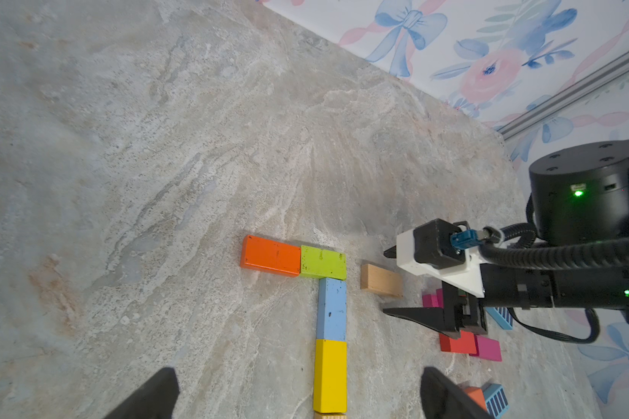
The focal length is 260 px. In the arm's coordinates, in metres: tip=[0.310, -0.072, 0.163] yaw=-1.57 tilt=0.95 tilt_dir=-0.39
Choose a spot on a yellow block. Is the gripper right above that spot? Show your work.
Yellow block: at (329, 382)
Going straight down, the gripper lands at: (217, 357)
Offset right in the picture ≈ 0.107 m
Offset up in the picture ≈ -0.023 m
Picture right, in the arm's axes = (cos(yaw), sin(yaw)) = (cos(-1.57), sin(-1.57)) = (0.001, -1.000)
Picture up, in the arm's axes = (-sin(yaw), cos(yaw)) = (1.000, 0.001)
Move = offset right × picture right + offset up × picture up = 0.107 × (0.001, -1.000) + (-0.023) × (1.000, 0.001) = (-0.023, -0.107) m
Target = tip + move = (0.310, -0.072) + (-0.023, -0.107) = (0.287, -0.179) m
Distance to move = √((-0.023)² + (-0.107)²) = 0.109 m
Lined up (within 0.02 m)? 0.109 ≥ 0.02, so no
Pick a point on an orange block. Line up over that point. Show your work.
Orange block: at (268, 255)
Going straight down, the gripper lands at: (217, 357)
Offset right in the picture ≈ 0.037 m
Offset up in the picture ≈ 0.087 m
Picture right, in the arm's axes = (cos(yaw), sin(yaw)) = (cos(-1.57), sin(-1.57)) = (0.001, -1.000)
Picture up, in the arm's axes = (-sin(yaw), cos(yaw)) = (1.000, 0.001)
Move = offset right × picture right + offset up × picture up = 0.037 × (0.001, -1.000) + 0.087 × (1.000, 0.001) = (0.087, -0.037) m
Target = tip + move = (0.310, -0.072) + (0.087, -0.037) = (0.397, -0.109) m
Distance to move = √(0.087² + (-0.037)²) = 0.095 m
Lined up before moving (within 0.02 m)? 0.095 ≥ 0.02, so no
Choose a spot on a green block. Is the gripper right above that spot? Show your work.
Green block: at (321, 263)
Going straight down, the gripper lands at: (217, 357)
Offset right in the picture ≈ 0.101 m
Offset up in the picture ≈ 0.087 m
Picture right, in the arm's axes = (cos(yaw), sin(yaw)) = (cos(-1.57), sin(-1.57)) = (0.001, -1.000)
Picture up, in the arm's axes = (-sin(yaw), cos(yaw)) = (1.000, 0.001)
Move = offset right × picture right + offset up × picture up = 0.101 × (0.001, -1.000) + 0.087 × (1.000, 0.001) = (0.087, -0.101) m
Target = tip + move = (0.310, -0.072) + (0.087, -0.101) = (0.397, -0.173) m
Distance to move = √(0.087² + (-0.101)²) = 0.133 m
Lined up (within 0.02 m)? 0.133 ≥ 0.02, so no
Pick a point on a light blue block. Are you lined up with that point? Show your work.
Light blue block: at (332, 287)
Going straight down, the gripper lands at: (217, 357)
Offset right in the picture ≈ 0.114 m
Offset up in the picture ≈ 0.063 m
Picture right, in the arm's axes = (cos(yaw), sin(yaw)) = (cos(-1.57), sin(-1.57)) = (0.001, -1.000)
Picture up, in the arm's axes = (-sin(yaw), cos(yaw)) = (1.000, 0.001)
Move = offset right × picture right + offset up × picture up = 0.114 × (0.001, -1.000) + 0.063 × (1.000, 0.001) = (0.063, -0.114) m
Target = tip + move = (0.310, -0.072) + (0.063, -0.114) = (0.373, -0.186) m
Distance to move = √(0.063² + (-0.114)²) = 0.130 m
Lined up (within 0.02 m)? 0.130 ≥ 0.02, so no
